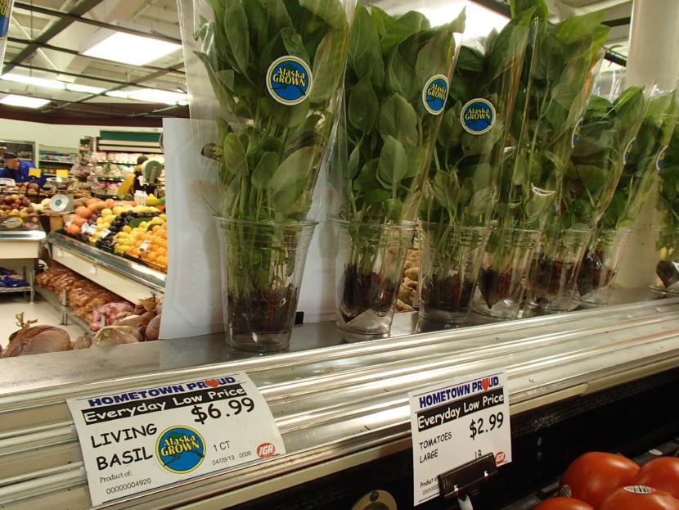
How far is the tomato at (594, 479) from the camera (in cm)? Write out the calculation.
Opposite edges: (560, 479), (634, 479)
Real size ≈ 6.9 cm
Size in pixels = 634 − 560 = 74 px
Focal length ≈ 550 px
Distance from the camera = focal length × real size / size in pixels = 550 × 6.9 / 74 = 51.3 cm
